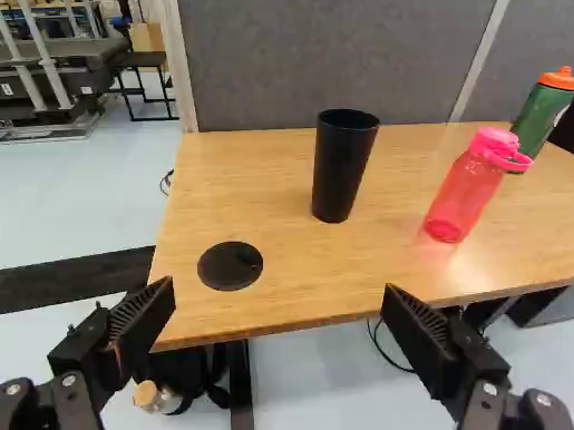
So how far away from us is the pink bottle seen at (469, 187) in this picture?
14.5 in
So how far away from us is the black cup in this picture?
13.6 in
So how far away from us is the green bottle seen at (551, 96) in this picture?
20.0 in
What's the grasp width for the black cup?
2.8 in
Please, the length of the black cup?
7.0 in
